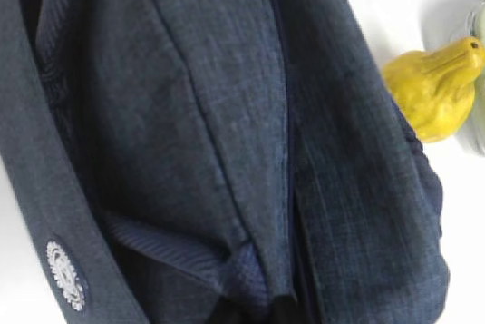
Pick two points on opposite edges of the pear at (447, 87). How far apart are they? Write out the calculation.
Real size ≈ 5.9 cm
Opposite edges: (425, 51), (467, 118)
Size in the image = √((467 - 425)² + (118 - 51)²) = 79 px
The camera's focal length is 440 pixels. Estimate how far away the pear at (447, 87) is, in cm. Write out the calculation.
Depth = focal length · real size / size in the image = 440 · 5.9 / 79 = 32.9 cm
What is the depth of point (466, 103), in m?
0.328
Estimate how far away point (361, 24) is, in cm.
37.1
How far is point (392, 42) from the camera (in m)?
0.379
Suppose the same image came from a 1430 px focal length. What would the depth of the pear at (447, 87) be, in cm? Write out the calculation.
Depth = focal length · real size / size in the image = 1430 · 5.9 / 79 = 106.8 cm
